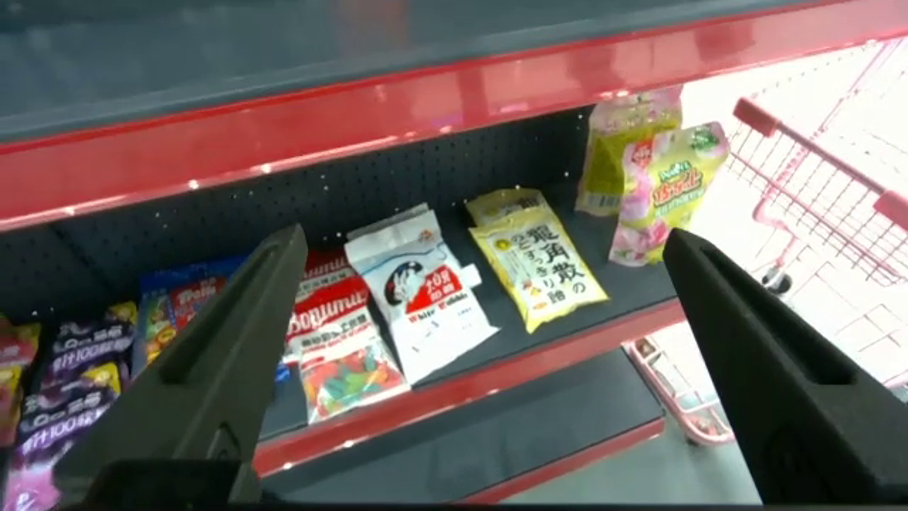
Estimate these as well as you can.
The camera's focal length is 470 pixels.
1. The white packet at pixel column 402, row 257 — depth (millimeters)?
I'd say 658mm.
2. 70mm wide hole, the white packet at pixel column 402, row 257 pass or not
no
3. Which one is more in the foreground, the cart at pixel column 809, row 260 or the yellow packet at pixel column 546, row 277?
The yellow packet is nearer.
4. Work out how long the white packet at pixel column 402, row 257 is. Measure in millimeters.
Looks like 211mm.
5. Distance between the white packet at pixel column 402, row 257 and the cart at pixel column 809, row 260 please
Measure in millimeters.
roughly 1087mm
